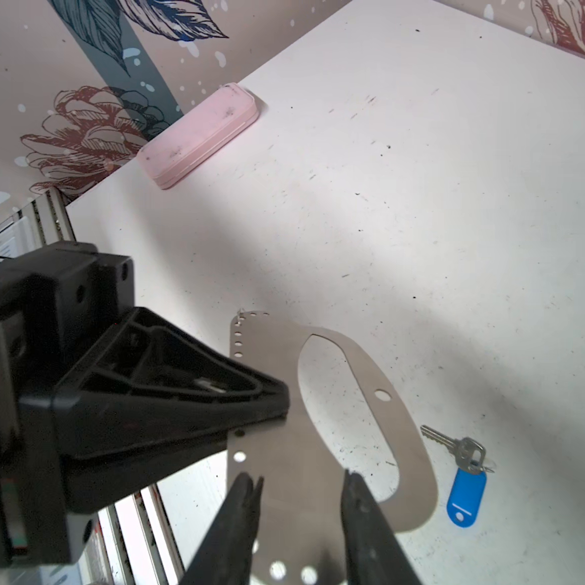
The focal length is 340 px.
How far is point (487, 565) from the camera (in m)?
0.26
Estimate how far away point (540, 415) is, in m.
0.29
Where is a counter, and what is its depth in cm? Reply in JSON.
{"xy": [549, 235], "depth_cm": 35.6}
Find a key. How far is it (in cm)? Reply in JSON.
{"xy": [464, 451], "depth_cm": 29.3}
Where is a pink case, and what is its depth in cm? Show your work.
Location: (198, 136)
Edge pixels: (147, 174), (251, 93)
Size in the image = √((251 - 147)² + (174 - 93)²) = 132 px
Physical size ≈ 20.6 cm
Distance = focal length × physical size / size in the image = 340 × 20.6 / 132 = 53.1 cm
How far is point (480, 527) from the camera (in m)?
0.27
